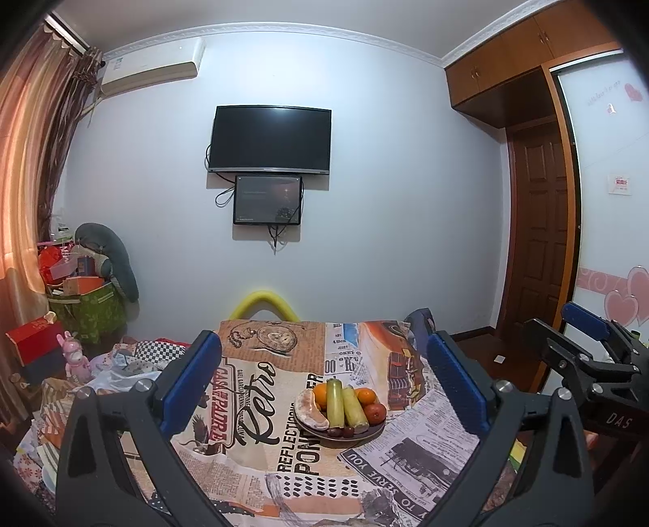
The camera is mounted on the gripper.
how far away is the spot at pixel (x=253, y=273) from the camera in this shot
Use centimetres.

148.8 cm.

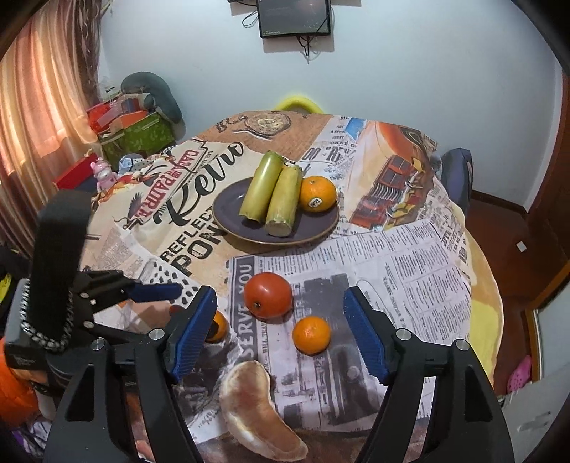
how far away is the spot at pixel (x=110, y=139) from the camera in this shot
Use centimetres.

110.8 cm.

